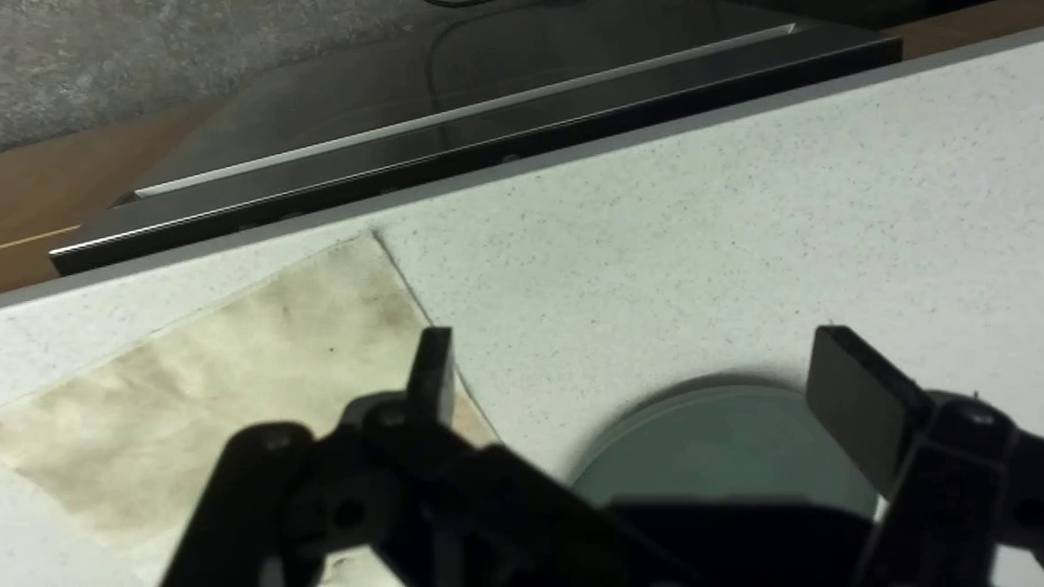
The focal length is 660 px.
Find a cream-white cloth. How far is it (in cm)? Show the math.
Pixel: (304, 342)
Endpoints: (60, 503), (425, 326)
Apparent span = √((425 − 60)² + (503 − 326)²) = 406 px
Real span ≈ 28.3 cm
Distance = focal length × real span / apparent span = 660 × 28.3 / 406 = 46.0 cm
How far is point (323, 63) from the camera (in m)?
1.057
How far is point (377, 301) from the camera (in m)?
0.411
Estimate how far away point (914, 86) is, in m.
0.391
